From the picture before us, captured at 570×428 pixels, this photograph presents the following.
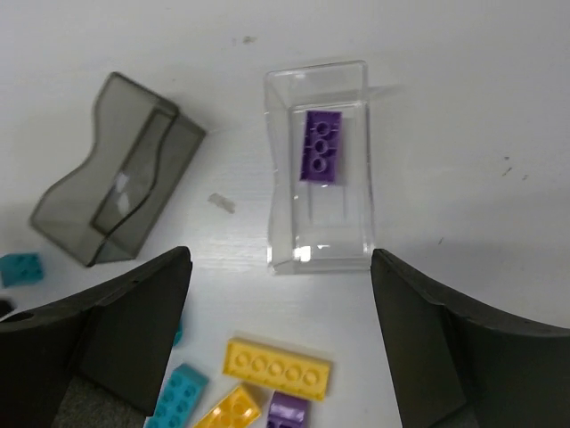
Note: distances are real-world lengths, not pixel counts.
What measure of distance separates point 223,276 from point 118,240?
100 millimetres

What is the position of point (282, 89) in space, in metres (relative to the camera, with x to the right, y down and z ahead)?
(-0.010, -0.119, 0.341)

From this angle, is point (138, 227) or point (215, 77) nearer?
point (138, 227)

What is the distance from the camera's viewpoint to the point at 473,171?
0.983 feet

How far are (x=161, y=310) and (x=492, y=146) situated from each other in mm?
295

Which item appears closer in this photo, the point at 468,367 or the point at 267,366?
the point at 468,367

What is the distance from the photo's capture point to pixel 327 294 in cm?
31.6

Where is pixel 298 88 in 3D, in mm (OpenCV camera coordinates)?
(6, -118, 337)

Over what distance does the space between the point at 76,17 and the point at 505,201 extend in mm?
492

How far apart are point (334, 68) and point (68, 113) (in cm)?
30.1

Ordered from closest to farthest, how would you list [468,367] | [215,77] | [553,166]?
[468,367], [553,166], [215,77]

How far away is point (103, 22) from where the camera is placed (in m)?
0.391

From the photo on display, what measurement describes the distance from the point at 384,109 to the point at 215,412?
12.22 inches

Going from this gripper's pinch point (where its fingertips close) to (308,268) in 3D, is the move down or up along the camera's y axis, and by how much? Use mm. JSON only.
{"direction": "down", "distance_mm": 33}

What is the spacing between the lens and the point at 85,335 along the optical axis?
0.077 meters

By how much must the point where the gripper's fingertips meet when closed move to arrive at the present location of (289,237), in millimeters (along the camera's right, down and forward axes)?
(2, 5, 178)

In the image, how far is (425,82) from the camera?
0.314 m

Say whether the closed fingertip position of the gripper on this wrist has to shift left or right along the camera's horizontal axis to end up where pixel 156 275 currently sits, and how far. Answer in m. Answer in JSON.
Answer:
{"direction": "left", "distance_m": 0.039}

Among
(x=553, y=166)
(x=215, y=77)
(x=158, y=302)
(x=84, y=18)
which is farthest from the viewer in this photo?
(x=84, y=18)

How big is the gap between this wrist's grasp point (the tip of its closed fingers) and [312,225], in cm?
17.6

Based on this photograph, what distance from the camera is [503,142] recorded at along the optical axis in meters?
0.297

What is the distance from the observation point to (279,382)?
30.9cm

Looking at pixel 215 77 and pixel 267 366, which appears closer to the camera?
pixel 267 366

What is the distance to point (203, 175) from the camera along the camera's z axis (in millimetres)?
350

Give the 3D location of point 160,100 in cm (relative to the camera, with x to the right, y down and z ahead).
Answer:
(-11.3, -9.5, 29.7)

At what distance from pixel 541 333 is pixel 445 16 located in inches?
13.24

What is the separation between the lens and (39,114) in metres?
0.398
